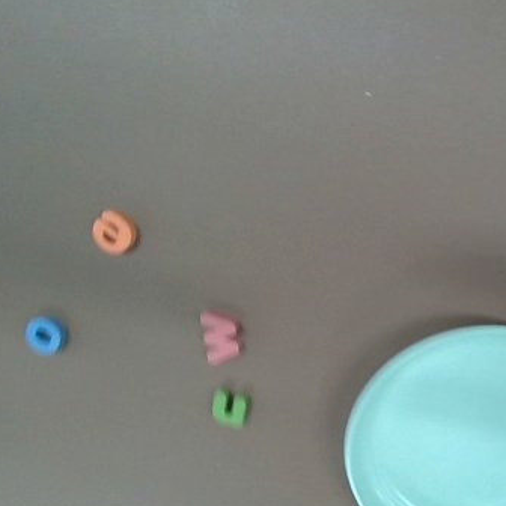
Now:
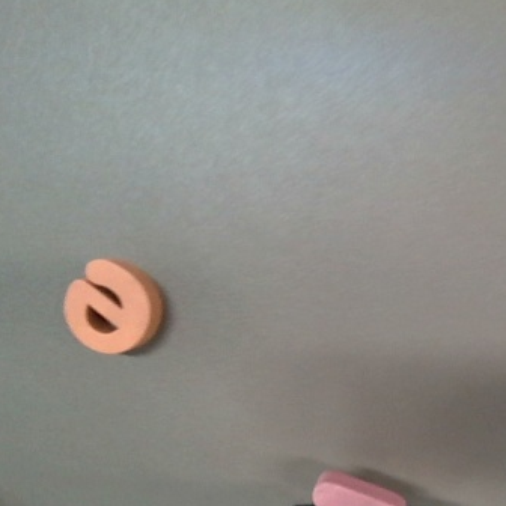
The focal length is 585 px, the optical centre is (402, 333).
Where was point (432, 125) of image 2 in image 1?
[252, 161]
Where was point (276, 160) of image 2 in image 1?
[184, 171]
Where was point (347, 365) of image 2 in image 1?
[219, 262]
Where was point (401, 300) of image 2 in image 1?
[241, 236]
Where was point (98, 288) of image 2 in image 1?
[107, 223]
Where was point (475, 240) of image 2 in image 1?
[272, 212]
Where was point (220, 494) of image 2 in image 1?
[165, 315]
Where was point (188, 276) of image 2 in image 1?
[148, 219]
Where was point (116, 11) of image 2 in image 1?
[109, 97]
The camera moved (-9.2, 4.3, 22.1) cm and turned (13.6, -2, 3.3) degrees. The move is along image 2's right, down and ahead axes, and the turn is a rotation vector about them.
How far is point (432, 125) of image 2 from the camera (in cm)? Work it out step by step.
Same point in image 1: (252, 161)
Lens distortion: small
Without the rotation = (252, 161) rotated by (-13.6, 2, -3.3) degrees = (274, 313)
Shift in y = 313 - 125 = 188 px
Pixels from centre = 313 - 333 = -20 px
Depth = (focal length × move down - pixels from centre × move ahead) / shift = (585 × 4.3 - (-20) × 22.1) / 188 = (2515.5 - (-442)) / 188 = 2957.5 / 188 = 15.7 cm
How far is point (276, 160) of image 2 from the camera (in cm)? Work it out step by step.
Same point in image 1: (184, 171)
Lens distortion: small
Without the rotation = (184, 171) rotated by (-13.6, 2, -3.3) degrees = (209, 326)
Shift in y = 326 - 160 = 166 px
Pixels from centre = 326 - 333 = -7 px
Depth = (focal length × move down - pixels from centre × move ahead) / shift = (585 × 4.3 - (-7) × 22.1) / 166 = (2515.5 - (-154.7)) / 166 = 2670.2 / 166 = 16.1 cm
